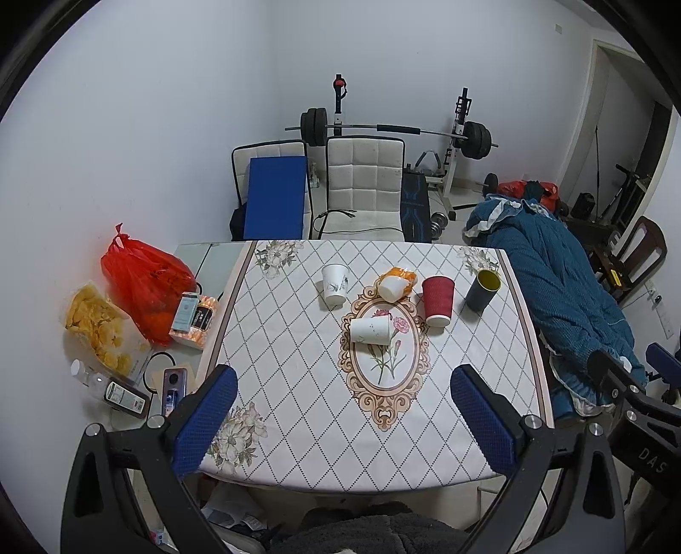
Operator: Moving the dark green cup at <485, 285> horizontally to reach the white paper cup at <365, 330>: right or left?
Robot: left
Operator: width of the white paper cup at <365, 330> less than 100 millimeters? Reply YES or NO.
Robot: YES
